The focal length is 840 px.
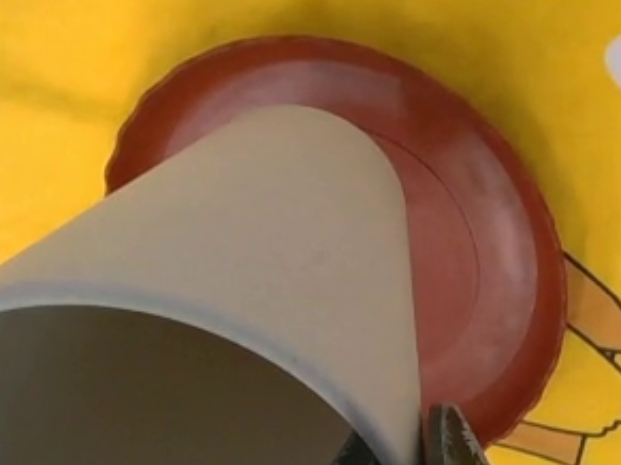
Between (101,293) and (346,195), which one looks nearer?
(101,293)

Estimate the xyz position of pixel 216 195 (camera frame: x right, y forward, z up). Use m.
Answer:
(-0.016, 0.156, 0.006)

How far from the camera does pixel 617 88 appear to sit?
0.811 feet

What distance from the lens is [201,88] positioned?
28.9 centimetres

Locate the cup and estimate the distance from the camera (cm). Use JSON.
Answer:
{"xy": [180, 295], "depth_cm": 10.7}

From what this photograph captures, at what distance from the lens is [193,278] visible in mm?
114

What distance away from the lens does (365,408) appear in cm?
11.0

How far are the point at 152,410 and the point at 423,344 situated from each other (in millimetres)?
145

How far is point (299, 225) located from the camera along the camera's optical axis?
154 millimetres

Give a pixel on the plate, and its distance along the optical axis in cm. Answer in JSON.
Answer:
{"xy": [489, 274], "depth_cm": 28.7}

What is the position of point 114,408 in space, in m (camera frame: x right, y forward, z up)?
(-0.041, 0.183, -0.038)

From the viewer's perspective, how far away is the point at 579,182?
0.867ft

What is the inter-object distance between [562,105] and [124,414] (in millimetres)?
159

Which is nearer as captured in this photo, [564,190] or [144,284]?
[144,284]

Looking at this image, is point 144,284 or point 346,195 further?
point 346,195

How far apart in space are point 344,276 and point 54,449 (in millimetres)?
68

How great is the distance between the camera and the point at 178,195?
0.153 meters

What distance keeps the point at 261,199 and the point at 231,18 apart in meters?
0.147

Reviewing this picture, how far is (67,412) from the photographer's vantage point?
0.172 m
